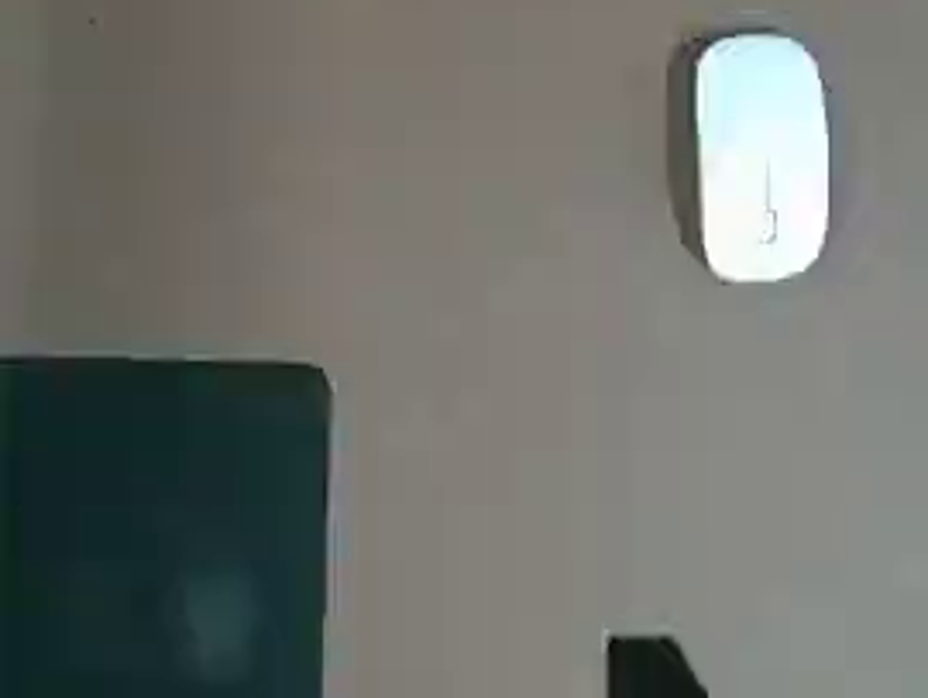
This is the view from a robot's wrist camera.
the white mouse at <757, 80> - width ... 6.0 cm.
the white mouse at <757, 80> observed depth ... 60.6 cm.
